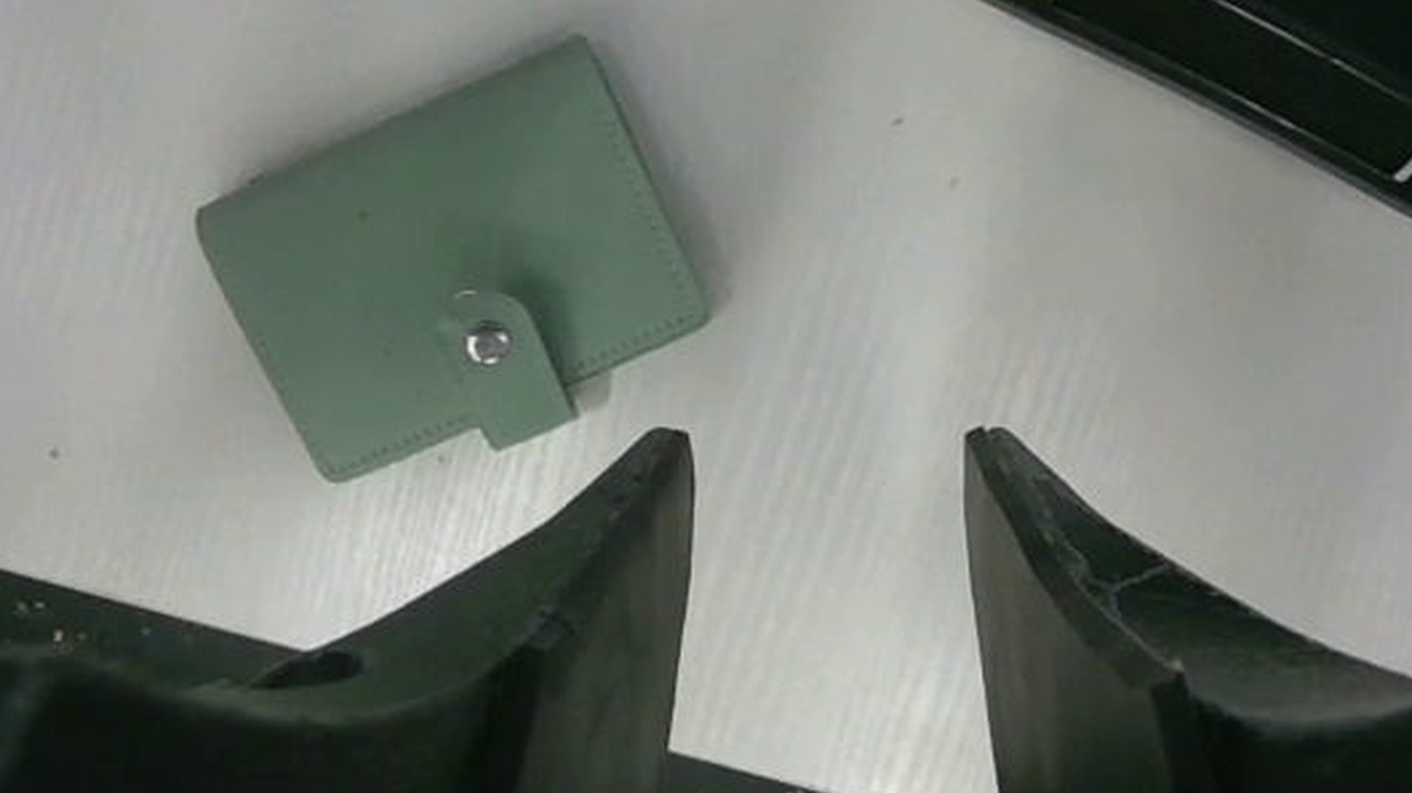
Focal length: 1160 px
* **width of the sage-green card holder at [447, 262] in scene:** 0.103 m
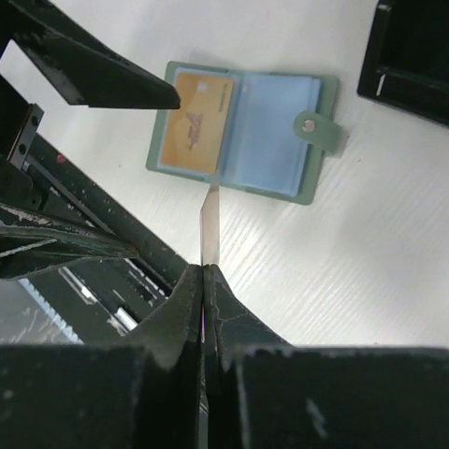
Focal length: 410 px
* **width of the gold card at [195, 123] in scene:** 0.054 m
